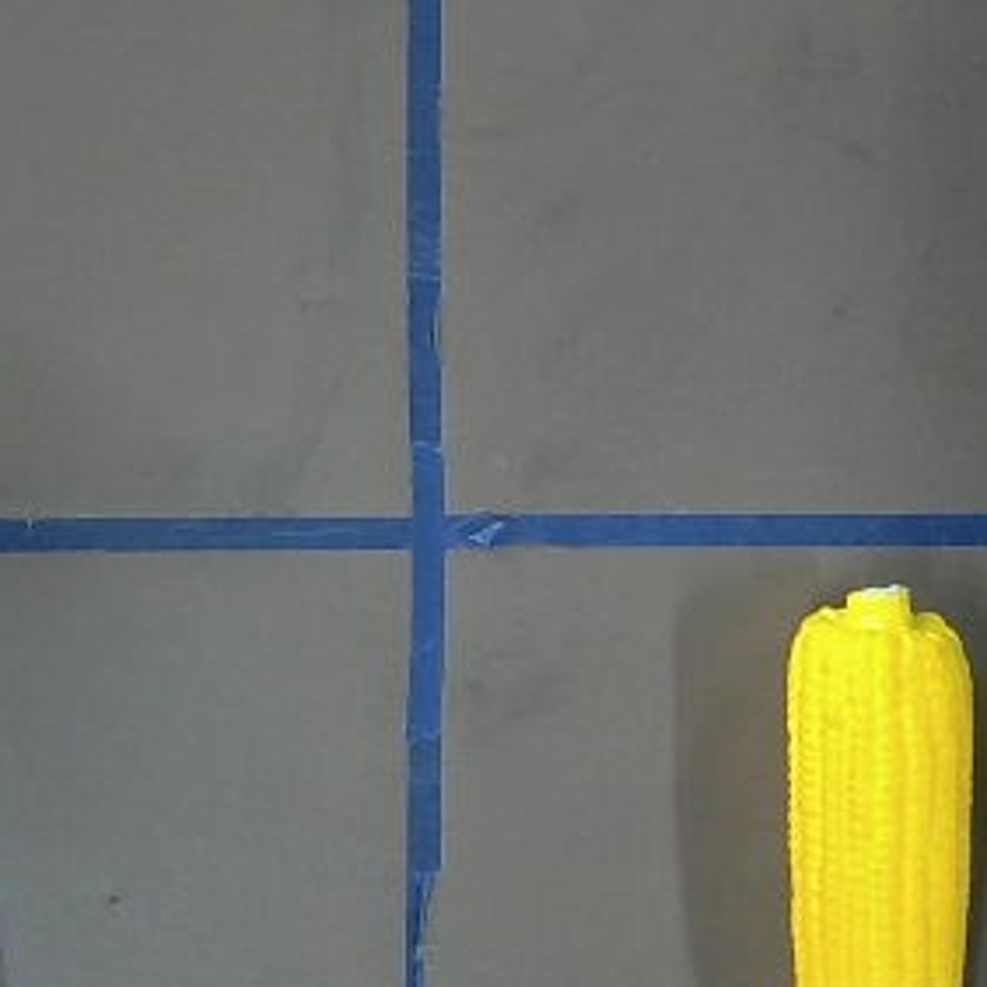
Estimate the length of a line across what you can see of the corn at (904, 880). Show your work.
Physical size ≈ 4.7 cm
Edges: (792, 880), (967, 880)
Apparent size = 967 - 792 = 175 px
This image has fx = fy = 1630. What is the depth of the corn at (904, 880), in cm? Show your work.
Depth = focal length × physical size / apparent size = 1630 × 4.7 / 175 = 43.8 cm
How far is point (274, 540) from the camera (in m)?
0.483
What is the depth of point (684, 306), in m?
0.486
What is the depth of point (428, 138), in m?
0.483
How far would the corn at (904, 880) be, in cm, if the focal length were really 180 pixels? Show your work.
Depth = focal length × physical size / apparent size = 180 × 4.7 / 175 = 4.8 cm
